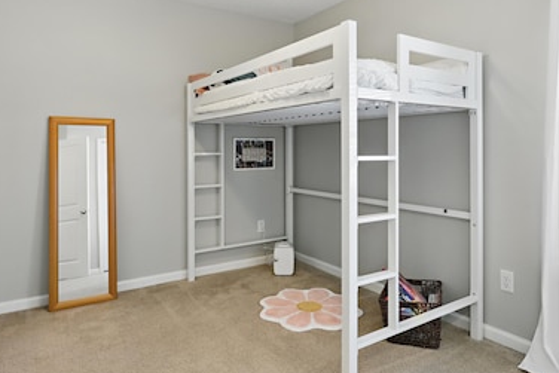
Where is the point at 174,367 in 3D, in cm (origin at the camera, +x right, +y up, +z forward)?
(-54, -93, 226)

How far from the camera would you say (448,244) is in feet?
8.93

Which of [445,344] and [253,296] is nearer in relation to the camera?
[445,344]

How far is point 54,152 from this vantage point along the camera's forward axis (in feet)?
9.95

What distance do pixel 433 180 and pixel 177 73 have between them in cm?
223

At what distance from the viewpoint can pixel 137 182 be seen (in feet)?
11.2

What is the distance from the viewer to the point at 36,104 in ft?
9.81

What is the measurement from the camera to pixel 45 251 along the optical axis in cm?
312

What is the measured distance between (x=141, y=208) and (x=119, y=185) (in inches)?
10.4

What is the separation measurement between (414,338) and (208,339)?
1.19 meters

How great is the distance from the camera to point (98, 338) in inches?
103

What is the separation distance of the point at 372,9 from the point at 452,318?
230 cm

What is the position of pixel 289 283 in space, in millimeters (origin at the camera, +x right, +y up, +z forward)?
(85, -786, 3545)

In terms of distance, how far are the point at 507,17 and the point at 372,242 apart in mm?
1865

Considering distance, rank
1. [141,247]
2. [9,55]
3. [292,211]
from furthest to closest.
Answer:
1. [292,211]
2. [141,247]
3. [9,55]

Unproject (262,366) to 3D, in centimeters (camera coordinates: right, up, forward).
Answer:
(-9, -92, 225)

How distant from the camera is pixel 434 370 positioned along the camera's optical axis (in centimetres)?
219

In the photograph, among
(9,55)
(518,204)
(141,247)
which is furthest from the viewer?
(141,247)

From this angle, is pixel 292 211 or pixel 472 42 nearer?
pixel 472 42

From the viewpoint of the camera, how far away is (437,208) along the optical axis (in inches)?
107

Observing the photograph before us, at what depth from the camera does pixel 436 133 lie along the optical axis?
2.74m

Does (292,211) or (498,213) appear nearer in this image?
(498,213)

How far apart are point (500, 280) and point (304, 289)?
1459 mm
